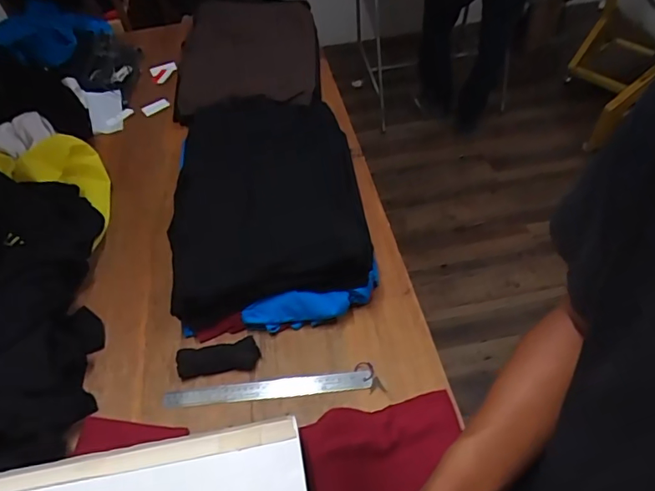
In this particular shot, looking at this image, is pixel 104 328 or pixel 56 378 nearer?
pixel 56 378

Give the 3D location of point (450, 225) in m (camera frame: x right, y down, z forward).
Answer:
(0.503, -0.083, 2.015)

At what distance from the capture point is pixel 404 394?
0.757 meters

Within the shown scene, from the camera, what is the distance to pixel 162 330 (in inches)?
33.44

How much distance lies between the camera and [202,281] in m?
0.783

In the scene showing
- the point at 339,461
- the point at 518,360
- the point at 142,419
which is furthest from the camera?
the point at 142,419

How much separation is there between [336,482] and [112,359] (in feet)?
1.411

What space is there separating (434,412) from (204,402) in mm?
347

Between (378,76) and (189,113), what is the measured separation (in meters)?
1.566

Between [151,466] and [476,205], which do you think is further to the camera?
[476,205]

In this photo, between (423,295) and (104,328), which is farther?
(423,295)

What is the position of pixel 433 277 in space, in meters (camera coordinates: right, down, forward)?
(0.390, 0.119, 1.824)

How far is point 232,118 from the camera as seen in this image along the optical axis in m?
1.064

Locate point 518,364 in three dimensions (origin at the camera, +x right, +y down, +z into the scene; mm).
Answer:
(172, 107, 445)

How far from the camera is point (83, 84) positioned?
4.043ft

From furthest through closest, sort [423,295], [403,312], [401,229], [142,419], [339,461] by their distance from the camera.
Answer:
[401,229], [423,295], [403,312], [142,419], [339,461]

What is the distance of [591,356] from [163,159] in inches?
39.94

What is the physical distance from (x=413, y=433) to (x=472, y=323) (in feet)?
3.482

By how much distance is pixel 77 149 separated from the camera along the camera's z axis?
1019 millimetres

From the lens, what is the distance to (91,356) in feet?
2.706

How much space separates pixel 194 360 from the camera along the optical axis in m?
0.797

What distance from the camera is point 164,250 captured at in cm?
92.0

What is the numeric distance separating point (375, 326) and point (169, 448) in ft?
1.270
